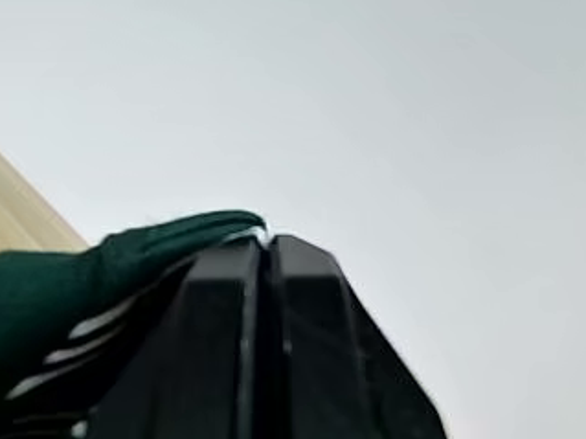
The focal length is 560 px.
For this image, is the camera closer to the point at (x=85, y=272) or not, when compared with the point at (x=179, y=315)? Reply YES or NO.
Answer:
NO
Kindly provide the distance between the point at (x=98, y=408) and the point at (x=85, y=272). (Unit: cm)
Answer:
Roughly 3.4cm.
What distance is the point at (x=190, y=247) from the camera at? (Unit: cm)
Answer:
Its depth is about 8.8cm.
